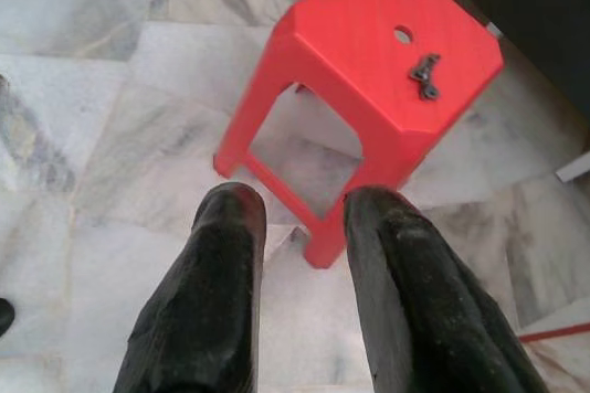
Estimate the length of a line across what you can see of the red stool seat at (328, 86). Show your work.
Physical size ≈ 26.9 cm
Edge pixels: (270, 36), (418, 163)
Size in the image = √((418 − 270)² + (163 − 36)²) = 195 px
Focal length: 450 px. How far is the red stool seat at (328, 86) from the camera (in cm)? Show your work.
Depth = focal length × physical size ÷ size in the image = 450 × 26.9 ÷ 195 = 62.1 cm
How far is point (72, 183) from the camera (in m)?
0.891
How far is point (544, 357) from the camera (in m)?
0.557
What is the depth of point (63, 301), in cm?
80.7
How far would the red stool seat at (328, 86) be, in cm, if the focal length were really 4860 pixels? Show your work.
Depth = focal length × physical size ÷ size in the image = 4860 × 26.9 ÷ 195 = 670.4 cm
